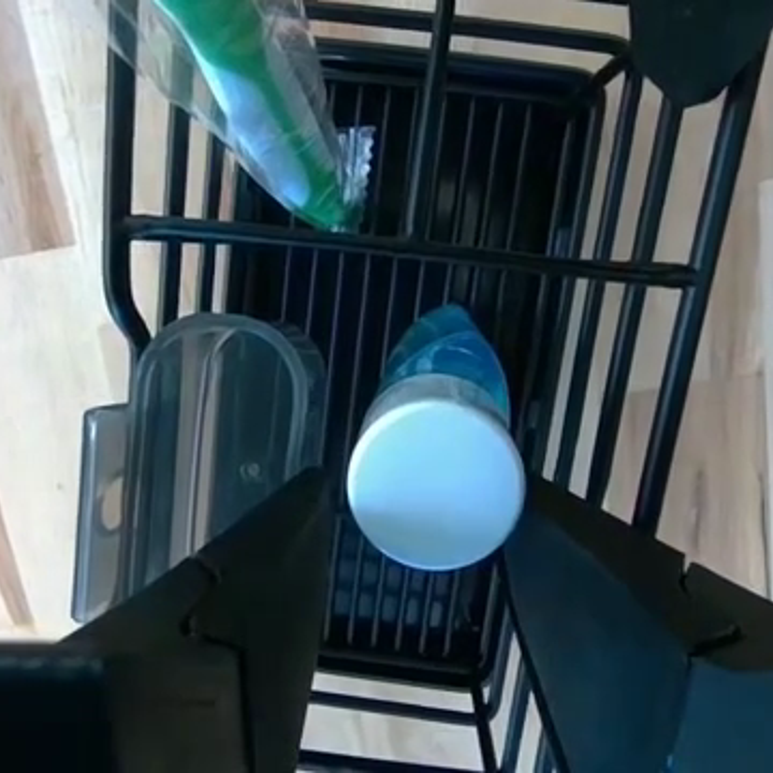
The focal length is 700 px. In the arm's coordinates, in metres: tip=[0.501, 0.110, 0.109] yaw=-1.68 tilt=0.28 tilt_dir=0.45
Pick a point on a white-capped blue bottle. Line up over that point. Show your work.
White-capped blue bottle: at (432, 464)
Where the gripper would land: (421, 514)
Offset right in the picture ≈ 0.003 m
Offset up in the picture ≈ 0.012 m
Picture right, in the arm's axes = (cos(yaw), sin(yaw)) = (cos(-1.68), sin(-1.68)) = (-0.109, -0.994)
Picture up, in the arm's axes = (-sin(yaw), cos(yaw)) = (0.994, -0.109)
Move = offset right · picture right + offset up · picture up = 0.003 · (-0.109, -0.994) + 0.012 · (0.994, -0.109) = (0.012, -0.004) m
New position = tip + move = (0.501, 0.110) + (0.012, -0.004) = (0.513, 0.106) m
Distance to move = √(0.012² + (-0.004)²) = 0.013 m
Lined up before the move (within 0.02 m)? 0.013 < 0.02, so yes
